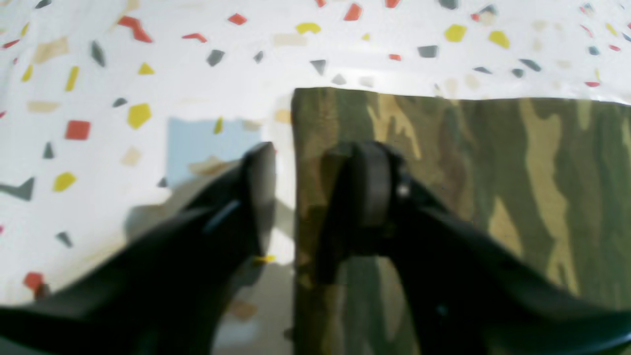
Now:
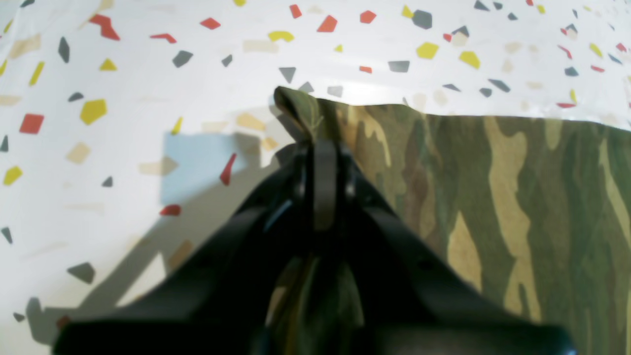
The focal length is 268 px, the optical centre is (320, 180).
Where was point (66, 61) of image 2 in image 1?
[102, 66]
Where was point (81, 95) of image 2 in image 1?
[124, 101]
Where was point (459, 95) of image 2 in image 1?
[491, 77]
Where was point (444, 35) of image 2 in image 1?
[472, 15]
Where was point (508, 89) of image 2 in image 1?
[540, 69]
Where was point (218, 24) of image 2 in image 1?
[245, 20]
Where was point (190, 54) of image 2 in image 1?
[222, 52]
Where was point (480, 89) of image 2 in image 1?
[512, 70]
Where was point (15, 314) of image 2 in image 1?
hidden
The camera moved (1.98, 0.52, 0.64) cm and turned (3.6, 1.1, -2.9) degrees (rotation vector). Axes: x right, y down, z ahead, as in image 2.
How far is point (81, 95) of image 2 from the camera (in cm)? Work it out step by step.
Same point in image 1: (124, 101)
Lens distortion: small
Corrected for the turn = (124, 101) rotated by (-3.6, -1.1, 2.9) degrees = (123, 108)
Parallax in x = 123 - 81 = 42 px
Pixels from centre = 123 - 320 = -197 px
Depth = (focal length * move right - pixels from centre * move ahead) / parallax = (268 * 1.98 - (-197) * 0.64) / 42 = (530.64 - (-126.08)) / 42 = 656.72 / 42 = 15.6 cm
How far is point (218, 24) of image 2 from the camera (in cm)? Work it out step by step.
Same point in image 1: (245, 20)
Lens distortion: small
Corrected for the turn = (245, 20) rotated by (-3.6, -1.1, 2.9) degrees = (250, 38)
Parallax in x = 250 - 218 = 32 px
Pixels from centre = 250 - 320 = -70 px
Depth = (focal length * move right - pixels from centre * move ahead) / parallax = (268 * 1.98 - (-70) * 0.64) / 32 = (530.64 - (-44.8)) / 32 = 575.44 / 32 = 18.0 cm
